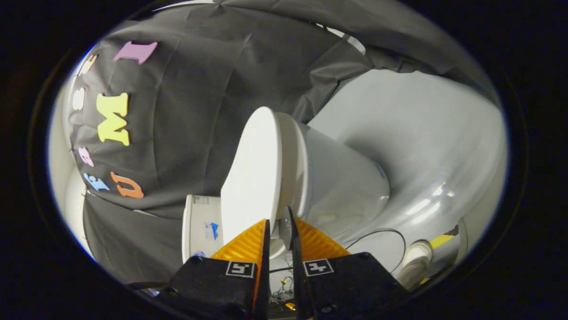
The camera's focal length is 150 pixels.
The real-world distance between the white box-shaped tank at [201, 227] and the black cloth wall at [184, 126] is approximately 679mm.
Checking the black cloth wall at [184, 126] against the spot at pixel [235, 64], the farther from the camera turns out to be the black cloth wall at [184, 126].
From where the picture was taken, the spot at pixel [364, 58] is about 514mm away.
The camera is separated from the spot at pixel [300, 114] by 965mm.
Out of the white box-shaped tank at [201, 227] and the spot at pixel [236, 103], the one further from the camera is the spot at pixel [236, 103].
The estimated distance from the spot at pixel [211, 187] to the spot at pixel [200, 123] is 663mm.
The camera sees the spot at pixel [211, 187] at a depth of 1202mm.
From the viewpoint of this photo, the spot at pixel [164, 206] is 1113mm away.
